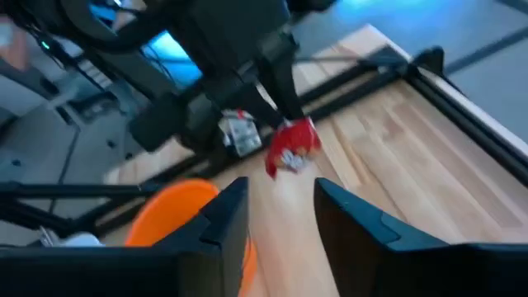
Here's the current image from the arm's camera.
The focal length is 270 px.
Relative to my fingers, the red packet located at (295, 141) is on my right.
